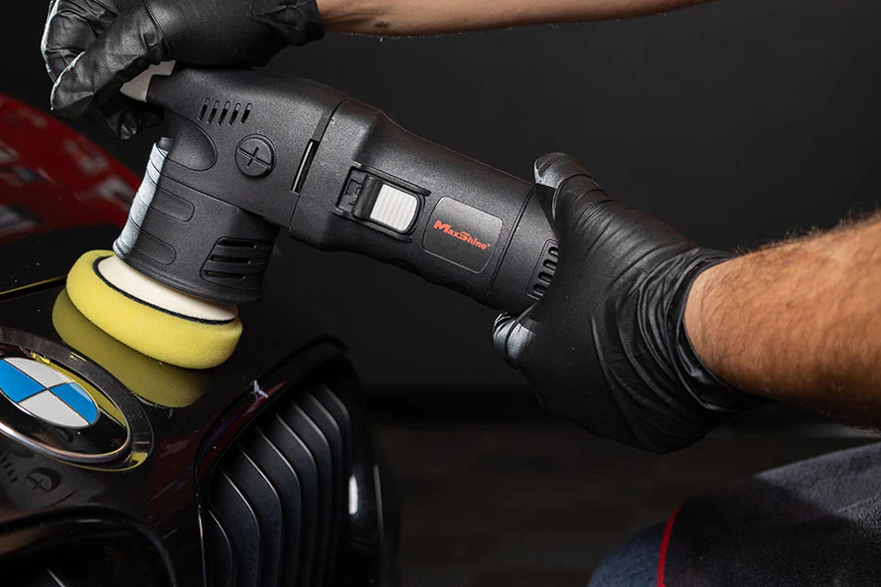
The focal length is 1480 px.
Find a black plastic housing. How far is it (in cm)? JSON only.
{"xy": [321, 193], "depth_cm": 77.3}
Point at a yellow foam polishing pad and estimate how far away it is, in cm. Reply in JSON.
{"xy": [148, 318], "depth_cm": 76.1}
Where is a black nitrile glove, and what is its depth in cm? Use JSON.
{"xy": [617, 322], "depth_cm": 69.7}
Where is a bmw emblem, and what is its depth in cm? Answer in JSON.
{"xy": [45, 396], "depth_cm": 69.4}
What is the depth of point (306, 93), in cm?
77.7
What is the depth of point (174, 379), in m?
0.762
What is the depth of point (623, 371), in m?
0.697
